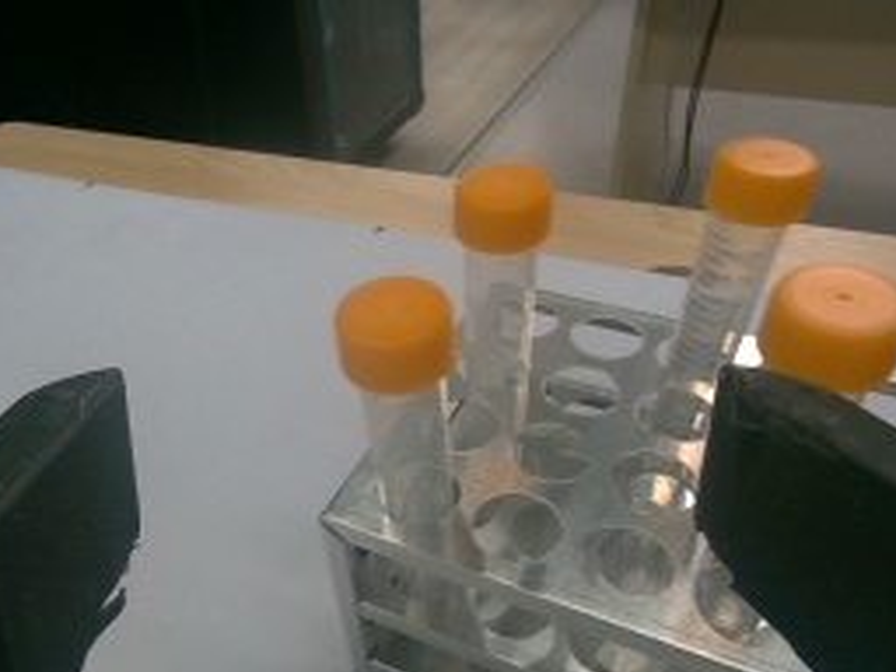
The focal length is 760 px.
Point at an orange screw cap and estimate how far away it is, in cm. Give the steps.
Position in the image: (505, 190)
Endpoints: (456, 208), (551, 208)
Apparent size = 551 - 456 = 95 px
Physical size ≈ 2.0 cm
Depth = focal length * physical size / apparent size = 760 * 2.0 / 95 = 16.0 cm
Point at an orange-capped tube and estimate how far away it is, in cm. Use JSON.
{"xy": [393, 320], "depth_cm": 13.0}
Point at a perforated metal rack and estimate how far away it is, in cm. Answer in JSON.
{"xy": [547, 603], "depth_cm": 15.1}
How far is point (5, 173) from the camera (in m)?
0.495
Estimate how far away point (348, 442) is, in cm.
29.0
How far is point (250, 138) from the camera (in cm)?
150.9
